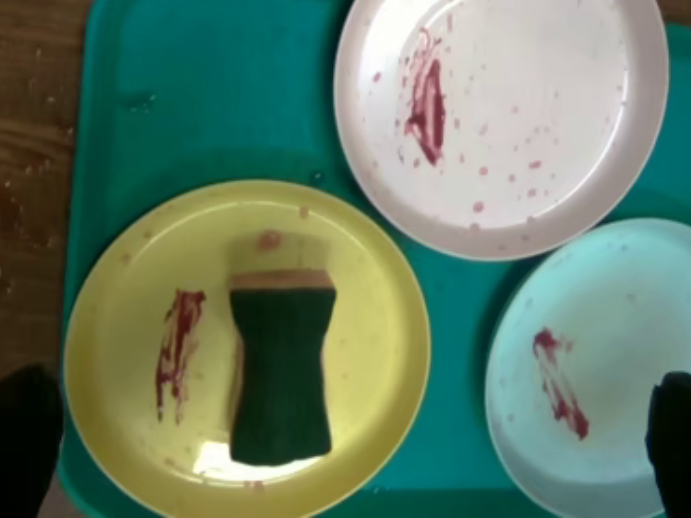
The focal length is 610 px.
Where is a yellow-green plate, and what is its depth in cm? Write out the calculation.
Position in the image: (161, 455)
Endpoints: (66, 349), (429, 349)
Span in pixels = 429 − 66 = 363 px
True span ≈ 18.6 cm
Distance = focal length × true span / span in pixels = 610 × 18.6 / 363 = 31.3 cm
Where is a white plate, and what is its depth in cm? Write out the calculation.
Position in the image: (505, 2)
Endpoints: (336, 79), (667, 79)
Span in pixels = 667 − 336 = 331 px
True span ≈ 18.2 cm
Distance = focal length × true span / span in pixels = 610 × 18.2 / 331 = 33.5 cm
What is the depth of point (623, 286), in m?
0.369
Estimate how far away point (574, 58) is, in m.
0.335
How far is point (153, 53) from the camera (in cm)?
30.5
